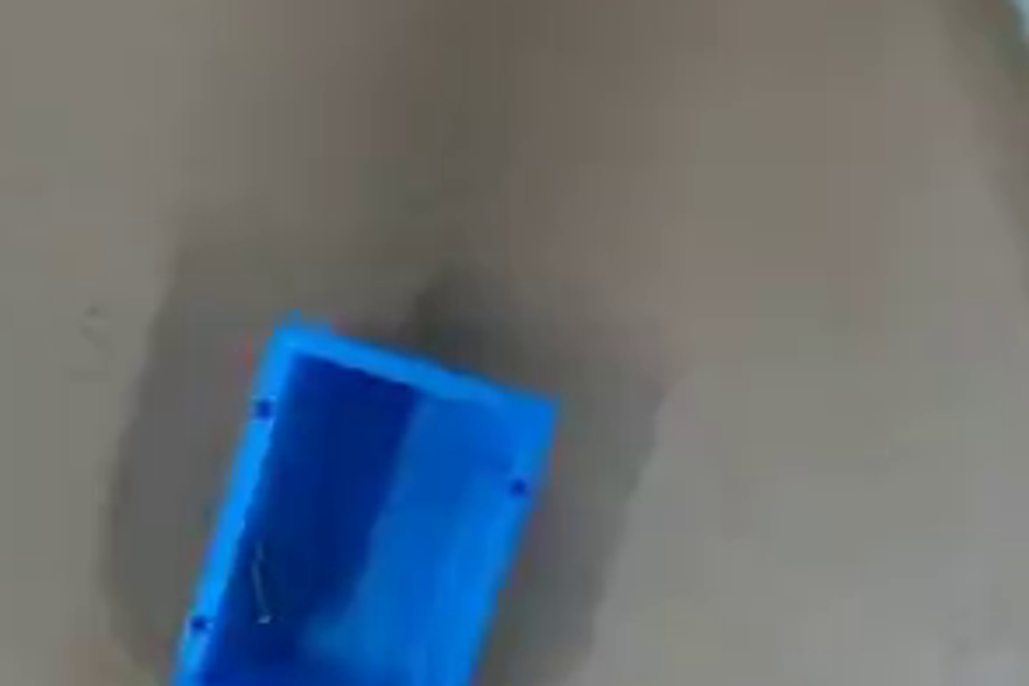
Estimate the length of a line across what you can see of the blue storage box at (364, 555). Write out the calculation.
Physical size ≈ 11.3 cm
Edge pixels: (220, 514), (496, 593)
Size in the image = √((496 - 220)² + (593 - 514)²) = 287 px
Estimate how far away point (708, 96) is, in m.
0.577
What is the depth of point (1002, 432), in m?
0.602
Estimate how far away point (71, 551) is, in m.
0.605
